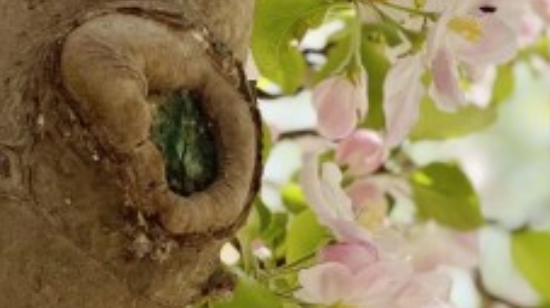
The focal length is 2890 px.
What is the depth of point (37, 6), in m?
0.57
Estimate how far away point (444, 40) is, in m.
0.69
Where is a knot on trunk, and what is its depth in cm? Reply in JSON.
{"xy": [168, 120], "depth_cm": 57.6}
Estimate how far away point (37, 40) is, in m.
0.57
